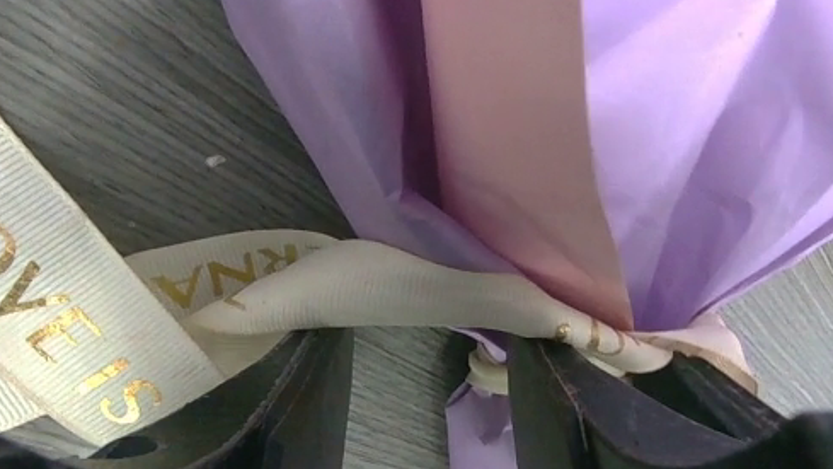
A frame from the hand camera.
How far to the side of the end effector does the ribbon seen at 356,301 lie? Maybe 0.5 in left.
